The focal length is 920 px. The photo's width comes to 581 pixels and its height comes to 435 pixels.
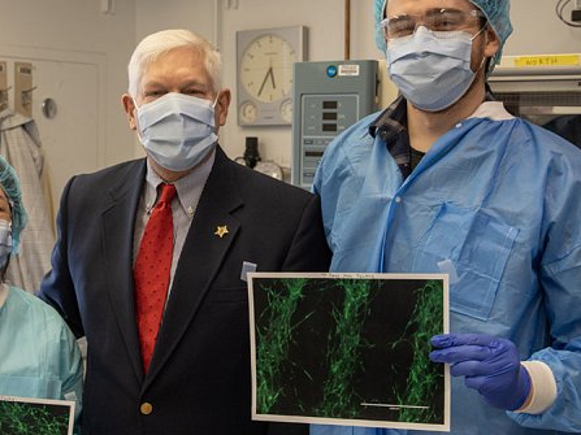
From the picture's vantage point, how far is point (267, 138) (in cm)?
399

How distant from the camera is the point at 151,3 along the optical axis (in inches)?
172

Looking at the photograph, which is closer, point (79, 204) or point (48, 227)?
point (79, 204)

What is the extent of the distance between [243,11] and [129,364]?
2672mm

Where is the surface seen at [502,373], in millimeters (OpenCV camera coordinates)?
(313, 231, 1388)

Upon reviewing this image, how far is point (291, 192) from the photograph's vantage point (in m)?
1.79

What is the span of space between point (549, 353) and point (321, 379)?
1.18ft

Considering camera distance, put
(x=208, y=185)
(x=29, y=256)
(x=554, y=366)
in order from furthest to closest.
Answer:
(x=29, y=256), (x=208, y=185), (x=554, y=366)

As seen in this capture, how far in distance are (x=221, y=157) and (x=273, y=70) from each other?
7.01 feet

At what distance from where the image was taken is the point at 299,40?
3823 millimetres

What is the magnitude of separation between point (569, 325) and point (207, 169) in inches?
28.7

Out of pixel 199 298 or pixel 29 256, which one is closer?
pixel 199 298

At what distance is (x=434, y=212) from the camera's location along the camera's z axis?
1603 millimetres

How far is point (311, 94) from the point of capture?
293 centimetres

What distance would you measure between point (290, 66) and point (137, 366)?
2380mm

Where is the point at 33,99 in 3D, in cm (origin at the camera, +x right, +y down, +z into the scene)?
(-109, -50, 384)

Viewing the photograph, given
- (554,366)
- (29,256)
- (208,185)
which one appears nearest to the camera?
(554,366)

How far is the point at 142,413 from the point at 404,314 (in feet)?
1.76

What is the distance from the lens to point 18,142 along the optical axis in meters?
3.74

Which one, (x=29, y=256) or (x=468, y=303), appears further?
(x=29, y=256)

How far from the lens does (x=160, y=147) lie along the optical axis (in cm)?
173

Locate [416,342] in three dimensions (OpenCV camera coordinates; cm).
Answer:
(20, 19, 145)

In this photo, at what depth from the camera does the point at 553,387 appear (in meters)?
1.44
